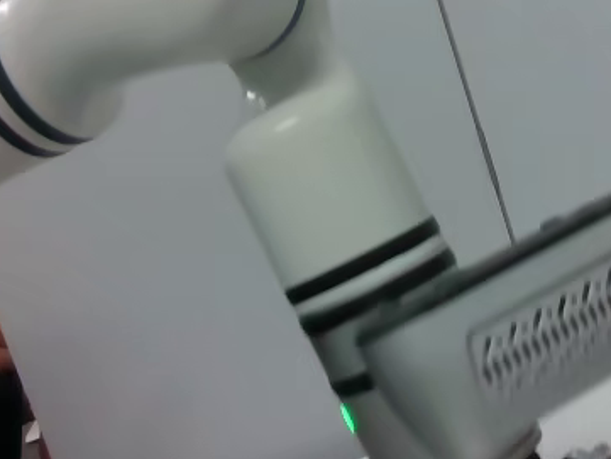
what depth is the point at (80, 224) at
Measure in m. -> Roughly 0.799m.
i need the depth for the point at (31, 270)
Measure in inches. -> 31.8in.
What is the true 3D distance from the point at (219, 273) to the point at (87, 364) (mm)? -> roughly 124mm
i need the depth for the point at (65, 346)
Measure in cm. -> It's roughly 81.7cm from the lens.
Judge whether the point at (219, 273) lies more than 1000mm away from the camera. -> nope
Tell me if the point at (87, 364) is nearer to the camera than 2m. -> yep
